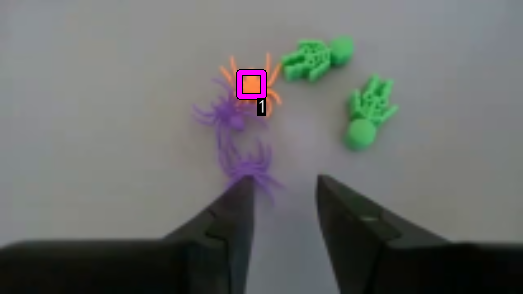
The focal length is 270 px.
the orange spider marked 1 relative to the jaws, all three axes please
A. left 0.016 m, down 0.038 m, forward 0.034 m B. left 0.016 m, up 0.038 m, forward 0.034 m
B

